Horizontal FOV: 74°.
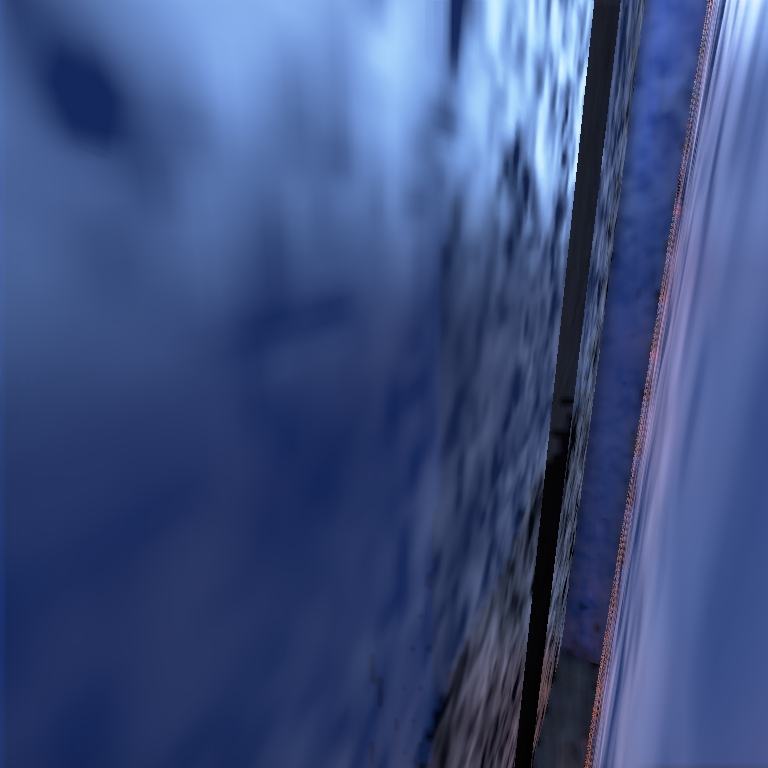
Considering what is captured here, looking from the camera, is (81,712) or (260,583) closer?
(81,712)

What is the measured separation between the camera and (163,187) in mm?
83

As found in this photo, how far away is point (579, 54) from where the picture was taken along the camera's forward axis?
0.370 metres

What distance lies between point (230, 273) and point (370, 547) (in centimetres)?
11.0

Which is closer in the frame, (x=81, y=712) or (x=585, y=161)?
(x=81, y=712)

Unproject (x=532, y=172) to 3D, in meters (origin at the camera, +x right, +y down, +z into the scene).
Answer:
(0.087, -0.124, 0.297)

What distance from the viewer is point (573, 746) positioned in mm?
909

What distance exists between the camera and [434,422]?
211mm

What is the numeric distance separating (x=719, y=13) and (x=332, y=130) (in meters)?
0.165

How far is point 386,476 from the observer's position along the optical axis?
0.176m

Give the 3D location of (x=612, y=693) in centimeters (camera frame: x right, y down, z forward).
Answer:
(7.7, 10.4, 17.1)

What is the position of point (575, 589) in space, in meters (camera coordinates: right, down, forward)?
(0.399, 0.428, 1.054)

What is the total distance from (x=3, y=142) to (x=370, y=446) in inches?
4.70

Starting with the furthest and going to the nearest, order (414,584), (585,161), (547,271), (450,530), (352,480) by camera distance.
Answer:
1. (585,161)
2. (547,271)
3. (450,530)
4. (414,584)
5. (352,480)

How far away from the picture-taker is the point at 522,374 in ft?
1.154

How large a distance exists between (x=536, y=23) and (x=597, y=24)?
21.7cm

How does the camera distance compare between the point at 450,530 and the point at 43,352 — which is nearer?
the point at 43,352

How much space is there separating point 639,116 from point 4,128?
92.8 cm

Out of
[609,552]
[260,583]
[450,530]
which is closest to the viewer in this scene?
[260,583]

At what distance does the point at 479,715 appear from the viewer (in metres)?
0.388

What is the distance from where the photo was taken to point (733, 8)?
10.8 centimetres

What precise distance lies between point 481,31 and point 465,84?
26 mm

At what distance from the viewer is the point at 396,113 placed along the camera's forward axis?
0.147 m
